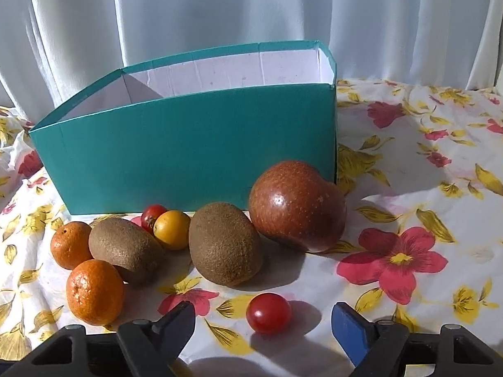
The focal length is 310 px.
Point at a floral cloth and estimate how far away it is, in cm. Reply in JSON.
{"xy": [467, 195], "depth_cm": 24.9}
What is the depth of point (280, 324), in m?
0.169
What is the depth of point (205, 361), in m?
0.170
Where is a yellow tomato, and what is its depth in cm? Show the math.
Position in the image: (170, 228)
Edges: (169, 249), (173, 210)
Apparent span = sqrt((173 - 169)^2 + (249 - 210)^2) = 39 px
True span ≈ 3.0 cm
Distance from the camera = focal length * true span / apparent span = 310 * 3.0 / 39 = 23.8 cm
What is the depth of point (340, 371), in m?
0.157
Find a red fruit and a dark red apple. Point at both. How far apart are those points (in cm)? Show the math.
Red fruit: at (268, 311), depth ≈ 17.1 cm
Dark red apple: at (298, 210), depth ≈ 18.2 cm
Difference across the image ≈ 6.1 cm
Depth difference = 18.2 - 17.1 = 1.1 cm
Distance = sqrt(difference across the image^2 + depth difference^2) = sqrt(6.1^2 + 1.1^2) = 6.2 cm
